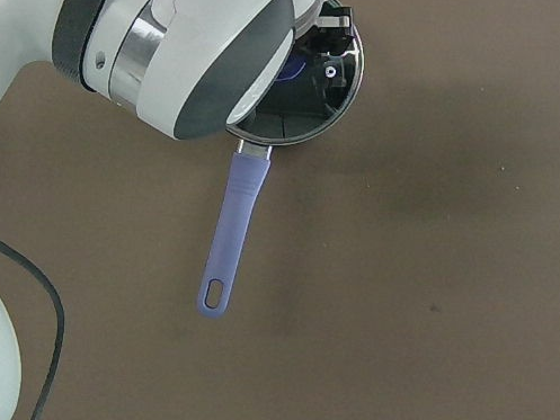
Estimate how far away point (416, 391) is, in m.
0.822
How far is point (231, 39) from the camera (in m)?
0.431
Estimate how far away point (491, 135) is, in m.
0.852
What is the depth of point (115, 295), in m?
0.839
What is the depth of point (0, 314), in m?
0.387
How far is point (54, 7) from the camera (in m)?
0.434
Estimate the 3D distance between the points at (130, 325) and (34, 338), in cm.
10.3
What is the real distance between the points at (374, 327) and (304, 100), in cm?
25.7
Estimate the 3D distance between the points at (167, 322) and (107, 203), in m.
0.145
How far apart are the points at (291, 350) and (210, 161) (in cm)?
22.3
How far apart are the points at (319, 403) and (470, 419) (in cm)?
16.1
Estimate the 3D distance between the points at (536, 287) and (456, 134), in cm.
18.7
